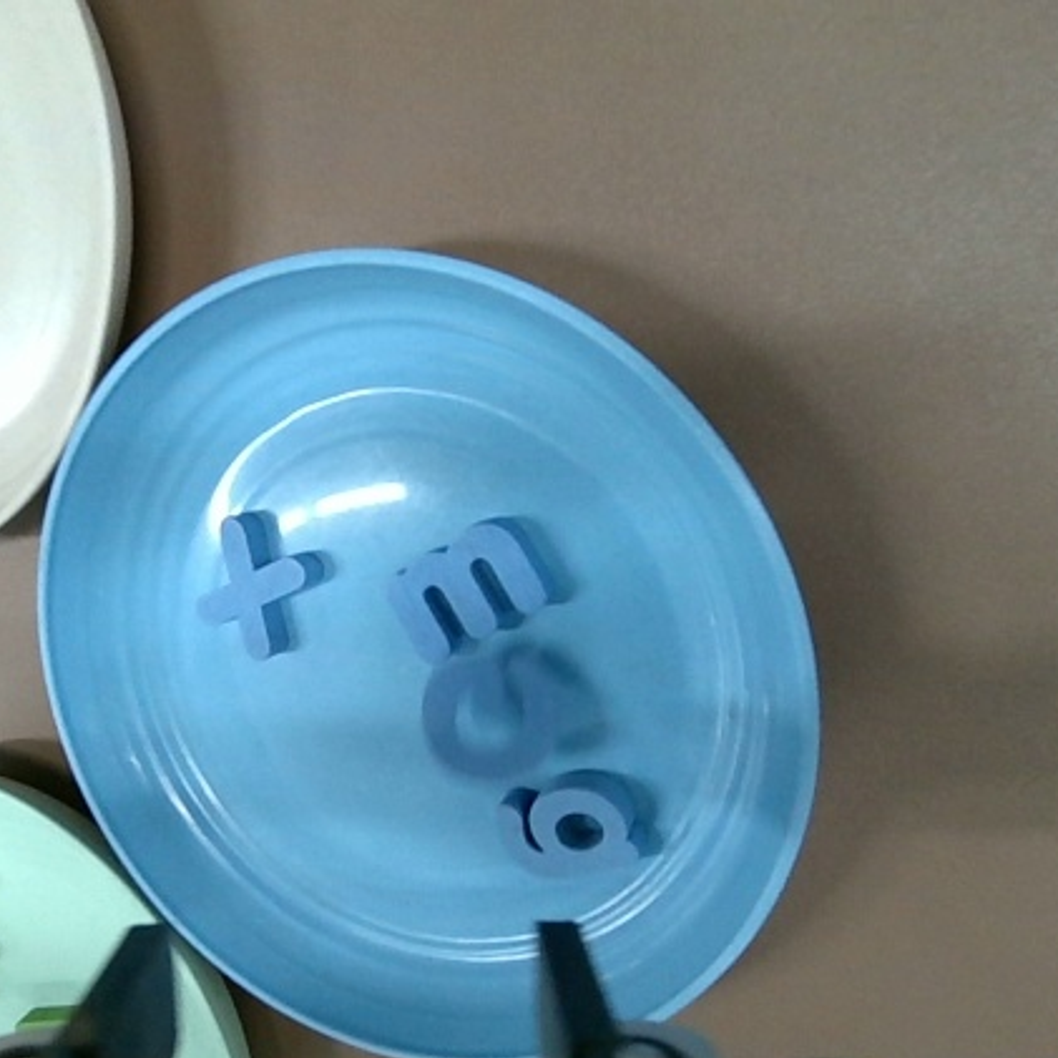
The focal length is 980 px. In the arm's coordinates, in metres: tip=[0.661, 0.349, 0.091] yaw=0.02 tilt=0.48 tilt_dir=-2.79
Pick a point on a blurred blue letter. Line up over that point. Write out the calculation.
Blurred blue letter: pixel (493, 714)
Spot straight below the gripper: (515, 775)
Gap right in the picture ≈ -0.006 m
Gap up in the picture ≈ 0.015 m
Picture right, in the arm's axes = (cos(yaw), sin(yaw)) = (cos(0.02), sin(0.02)) = (1.000, 0.020)
Picture up, in the arm's axes = (-sin(yaw), cos(yaw)) = (-0.020, 1.000)
Move = gap right · picture right + gap up · picture up = -0.006 · (1.000, 0.020) + 0.015 · (-0.020, 1.000) = (-0.006, 0.015) m
Goal = tip + move = (0.661, 0.349) + (-0.006, 0.015) = (0.655, 0.364) m
Length of the move = √((-0.006)² + 0.015²) = 0.016 m
Lined up already (within 0.02 m)? 0.016 < 0.02, so yes
